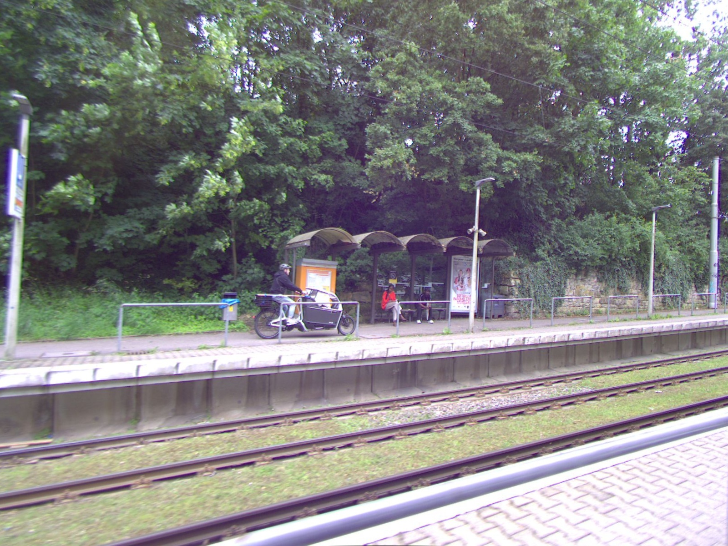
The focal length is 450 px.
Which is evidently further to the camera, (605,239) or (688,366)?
(605,239)

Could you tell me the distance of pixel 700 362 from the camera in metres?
13.0

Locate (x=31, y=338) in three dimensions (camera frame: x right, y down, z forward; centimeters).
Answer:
(-718, 136, 1010)

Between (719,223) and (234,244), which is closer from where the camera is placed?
(234,244)

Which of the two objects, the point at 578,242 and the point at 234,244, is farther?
the point at 578,242

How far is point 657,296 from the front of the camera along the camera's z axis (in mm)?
21113

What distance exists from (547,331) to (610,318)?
5.23m

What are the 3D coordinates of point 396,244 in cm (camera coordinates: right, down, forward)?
(100, -82, 1338)

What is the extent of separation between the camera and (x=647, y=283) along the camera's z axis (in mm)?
16840

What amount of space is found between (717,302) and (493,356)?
63.8 ft

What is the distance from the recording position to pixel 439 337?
35.9 ft

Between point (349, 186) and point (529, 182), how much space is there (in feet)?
23.4

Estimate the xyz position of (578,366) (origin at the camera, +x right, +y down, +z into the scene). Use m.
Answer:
(6.34, 2.66, 12.89)

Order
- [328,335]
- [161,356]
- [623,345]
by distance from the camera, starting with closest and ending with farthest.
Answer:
1. [161,356]
2. [328,335]
3. [623,345]

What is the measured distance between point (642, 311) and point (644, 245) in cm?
392

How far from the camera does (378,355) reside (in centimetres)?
981

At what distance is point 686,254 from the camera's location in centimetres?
2263

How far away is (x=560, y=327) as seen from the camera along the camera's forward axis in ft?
42.8

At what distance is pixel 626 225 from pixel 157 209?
1935 cm

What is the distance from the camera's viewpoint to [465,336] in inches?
437

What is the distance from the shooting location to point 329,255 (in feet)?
54.2

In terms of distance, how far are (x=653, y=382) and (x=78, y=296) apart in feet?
49.0

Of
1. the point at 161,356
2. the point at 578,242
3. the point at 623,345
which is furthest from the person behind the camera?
the point at 578,242
